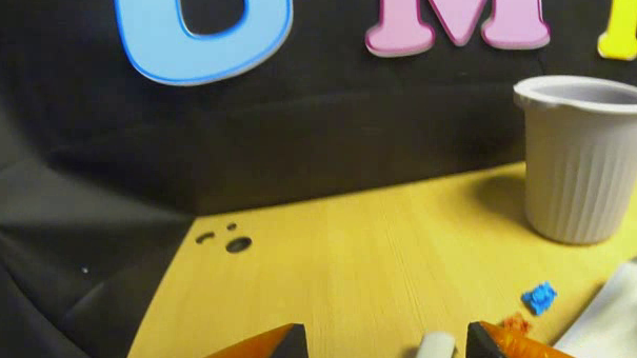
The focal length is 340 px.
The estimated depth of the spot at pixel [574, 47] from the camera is 0.47 m.
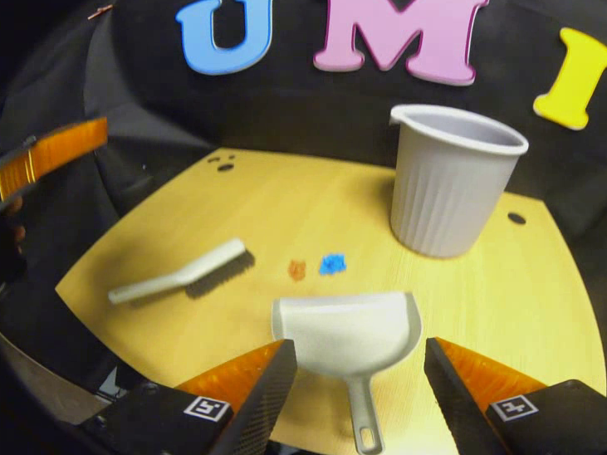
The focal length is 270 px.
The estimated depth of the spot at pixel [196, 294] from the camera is 0.41 m.
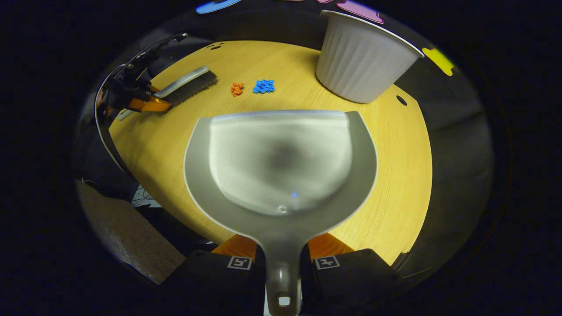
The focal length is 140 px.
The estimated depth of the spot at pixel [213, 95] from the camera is 0.27 m.
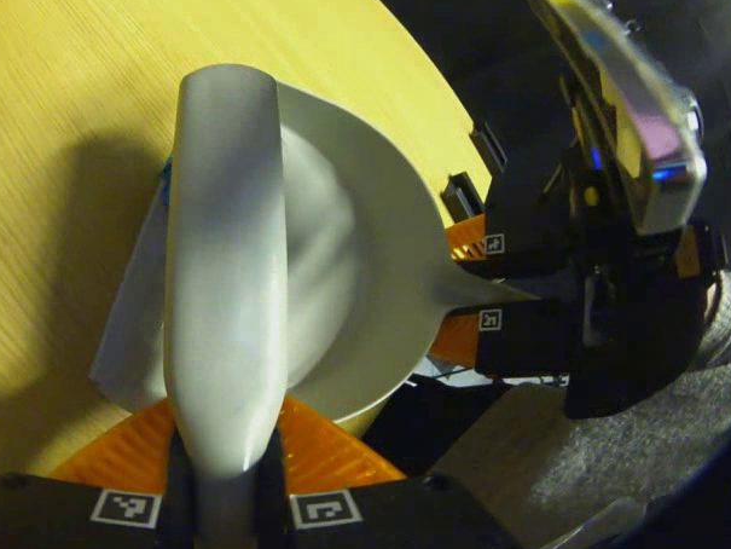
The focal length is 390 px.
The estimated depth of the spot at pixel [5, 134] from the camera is 0.10 m.
